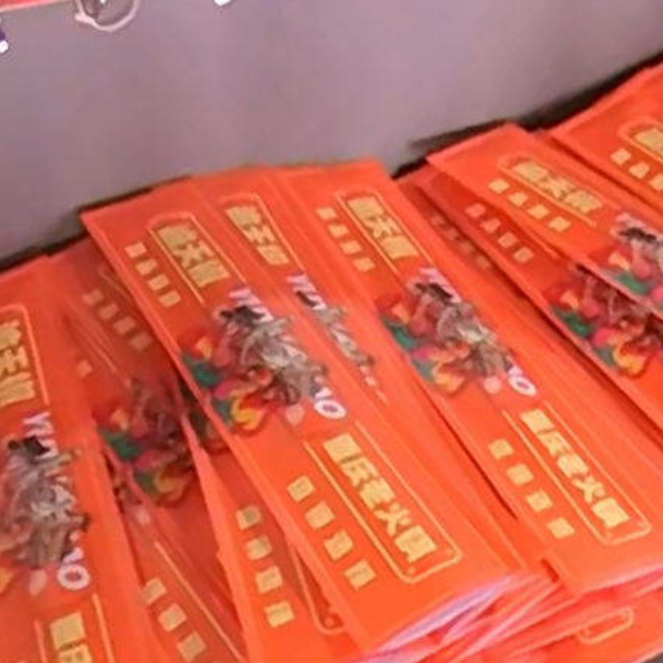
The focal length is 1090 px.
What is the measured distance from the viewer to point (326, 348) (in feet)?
1.78

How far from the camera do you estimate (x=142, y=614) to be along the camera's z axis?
1.555 ft

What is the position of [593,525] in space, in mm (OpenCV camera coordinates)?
(117, 87, 490)

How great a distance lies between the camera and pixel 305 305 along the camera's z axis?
1.877 ft

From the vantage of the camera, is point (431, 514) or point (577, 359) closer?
point (431, 514)

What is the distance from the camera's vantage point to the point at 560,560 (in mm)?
473

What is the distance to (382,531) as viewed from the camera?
0.45 meters

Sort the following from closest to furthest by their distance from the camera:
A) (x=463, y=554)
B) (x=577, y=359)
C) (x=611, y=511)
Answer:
1. (x=463, y=554)
2. (x=611, y=511)
3. (x=577, y=359)

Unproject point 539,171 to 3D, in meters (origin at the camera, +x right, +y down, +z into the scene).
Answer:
(0.129, -0.099, 0.673)

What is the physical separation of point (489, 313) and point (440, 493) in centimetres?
17.0

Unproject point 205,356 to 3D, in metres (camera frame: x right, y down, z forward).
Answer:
(-0.063, 0.012, 0.544)

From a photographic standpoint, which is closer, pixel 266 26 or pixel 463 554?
pixel 463 554

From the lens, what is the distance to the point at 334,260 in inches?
24.11

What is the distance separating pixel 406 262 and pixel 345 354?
110 mm

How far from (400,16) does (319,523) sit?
34.9cm

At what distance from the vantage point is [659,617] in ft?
1.56

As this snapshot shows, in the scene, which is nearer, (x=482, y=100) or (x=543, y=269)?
(x=543, y=269)

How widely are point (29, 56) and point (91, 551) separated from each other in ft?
0.88

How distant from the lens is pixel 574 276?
626mm

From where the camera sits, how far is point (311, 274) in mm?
596

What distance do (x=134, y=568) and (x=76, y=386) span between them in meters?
0.13

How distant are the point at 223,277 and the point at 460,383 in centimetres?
13.8

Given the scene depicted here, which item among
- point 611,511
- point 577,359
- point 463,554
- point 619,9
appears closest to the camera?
point 463,554
